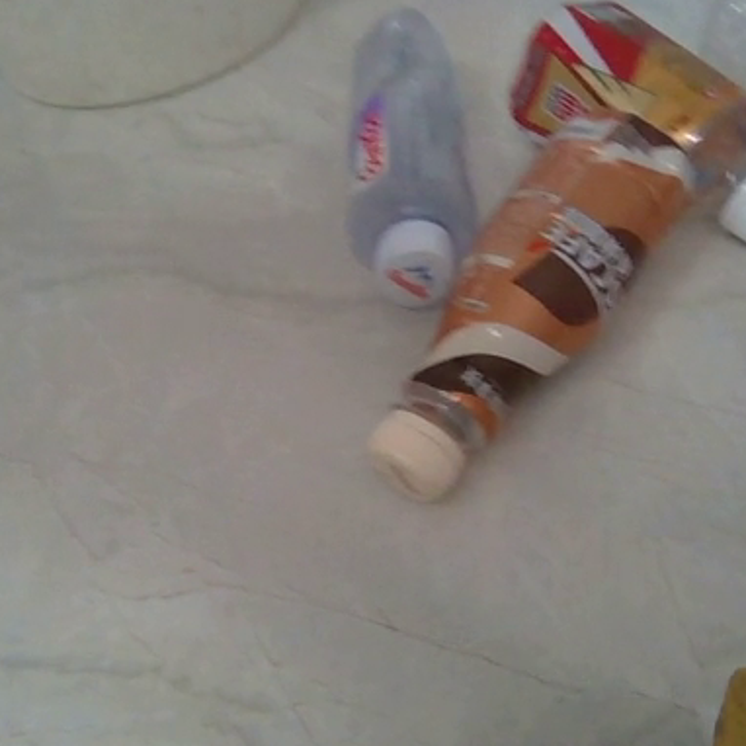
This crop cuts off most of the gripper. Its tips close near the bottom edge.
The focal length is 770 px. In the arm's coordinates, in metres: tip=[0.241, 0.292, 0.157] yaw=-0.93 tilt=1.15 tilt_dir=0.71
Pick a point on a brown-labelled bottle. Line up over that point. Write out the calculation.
Brown-labelled bottle: pixel (547, 282)
Where the gripper would land: below the image
Error right in the image: about 0.062 m
Error up in the image: about 0.173 m
Image right, in the arm's axes = (cos(yaw), sin(yaw)) = (cos(-0.93), sin(-0.93)) = (0.598, -0.802)
Image up, in the arm's axes = (-sin(yaw), cos(yaw)) = (0.802, 0.598)
Move = error right * image right + error up * image up = 0.062 * (0.598, -0.802) + 0.173 * (0.802, 0.598) = (0.176, 0.054) m
Target = tip + move = (0.241, 0.292) + (0.176, 0.054) = (0.417, 0.346) m
Length of the move = sqrt(0.176^2 + 0.054^2) = 0.184 m
Lined up before the move (within 0.02 m)? 0.184 >= 0.02, so no
